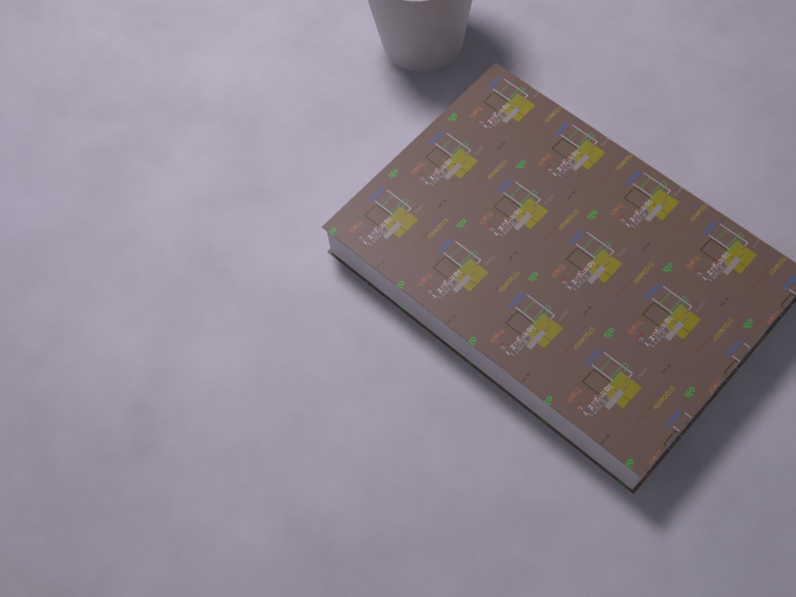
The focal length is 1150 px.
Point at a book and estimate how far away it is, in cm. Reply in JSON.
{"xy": [565, 271], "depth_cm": 68.5}
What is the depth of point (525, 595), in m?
0.631
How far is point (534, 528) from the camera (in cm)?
64.8
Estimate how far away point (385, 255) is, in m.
0.697
